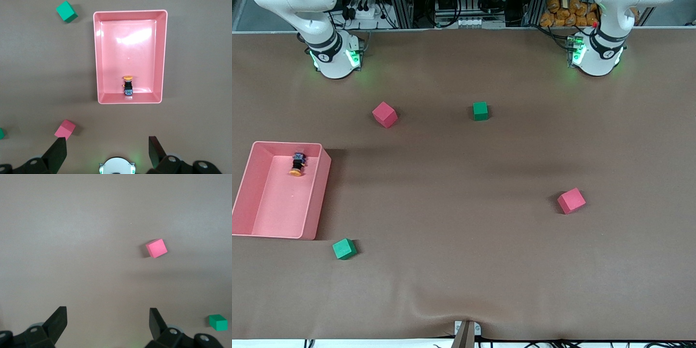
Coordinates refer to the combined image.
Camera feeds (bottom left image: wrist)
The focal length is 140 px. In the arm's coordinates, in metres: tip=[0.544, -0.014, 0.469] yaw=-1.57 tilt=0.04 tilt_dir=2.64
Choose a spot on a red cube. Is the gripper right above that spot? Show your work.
Red cube: pixel (156, 248)
Going straight down, the gripper lands at: (116, 263)
Error right in the image ≈ 0.162 m
Error up in the image ≈ 0.070 m
Image right, in the arm's axes = (cos(yaw), sin(yaw)) = (cos(-1.57), sin(-1.57)) = (0.001, -1.000)
Image up, in the arm's axes = (-sin(yaw), cos(yaw)) = (1.000, 0.001)
Move = error right × image right + error up × image up = 0.162 × (0.001, -1.000) + 0.070 × (1.000, 0.001) = (0.070, -0.162) m
Goal = tip + move = (0.544, -0.014) + (0.070, -0.162) = (0.614, -0.176) m
Length of the move = √(0.070² + (-0.162)²) = 0.176 m
Lined up (within 0.02 m)? 0.176 ≥ 0.02, so no
